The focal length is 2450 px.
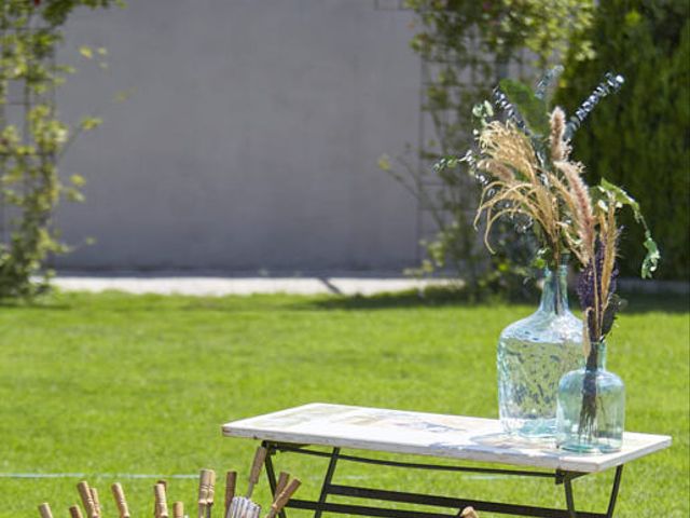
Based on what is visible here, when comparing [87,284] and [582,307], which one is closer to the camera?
[582,307]

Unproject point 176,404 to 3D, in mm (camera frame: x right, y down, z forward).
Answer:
(-788, 677, 11469)

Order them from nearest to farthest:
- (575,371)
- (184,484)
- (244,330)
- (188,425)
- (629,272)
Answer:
(575,371) < (184,484) < (188,425) < (244,330) < (629,272)

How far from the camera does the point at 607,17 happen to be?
723 inches

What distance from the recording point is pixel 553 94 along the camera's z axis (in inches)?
745

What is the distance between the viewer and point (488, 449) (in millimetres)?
5734

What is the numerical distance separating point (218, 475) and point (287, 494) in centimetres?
353

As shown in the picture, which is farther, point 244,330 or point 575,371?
point 244,330

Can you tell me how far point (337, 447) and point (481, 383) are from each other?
19.7 ft

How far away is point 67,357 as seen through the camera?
44.3ft

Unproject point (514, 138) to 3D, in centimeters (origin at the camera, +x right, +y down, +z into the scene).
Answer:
(41, -29, 592)

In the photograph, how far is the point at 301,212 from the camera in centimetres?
2142

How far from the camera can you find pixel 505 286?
58.0ft

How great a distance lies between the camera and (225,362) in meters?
13.5

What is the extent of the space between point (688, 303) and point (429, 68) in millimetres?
4452

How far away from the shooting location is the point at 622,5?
18394mm

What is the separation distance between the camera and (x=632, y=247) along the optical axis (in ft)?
60.9

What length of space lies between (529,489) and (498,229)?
8.97m

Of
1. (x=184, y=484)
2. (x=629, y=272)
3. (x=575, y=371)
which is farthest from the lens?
(x=629, y=272)

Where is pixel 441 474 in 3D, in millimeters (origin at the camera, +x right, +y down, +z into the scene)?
(371, 826, 9429)

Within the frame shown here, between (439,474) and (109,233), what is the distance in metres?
12.0

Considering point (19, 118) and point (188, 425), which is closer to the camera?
point (188, 425)

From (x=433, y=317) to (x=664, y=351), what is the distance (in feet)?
8.40
